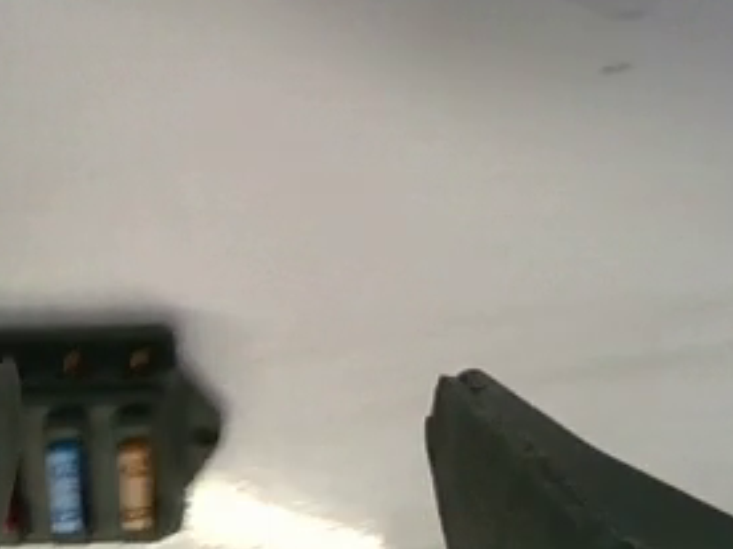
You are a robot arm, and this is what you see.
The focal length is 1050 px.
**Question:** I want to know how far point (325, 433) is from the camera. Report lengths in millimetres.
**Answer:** I'd estimate 260 mm.

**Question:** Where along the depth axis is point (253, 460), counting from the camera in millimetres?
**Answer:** About 260 mm from the camera.

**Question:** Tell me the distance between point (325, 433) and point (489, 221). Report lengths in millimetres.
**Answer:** Estimated: 66 mm.

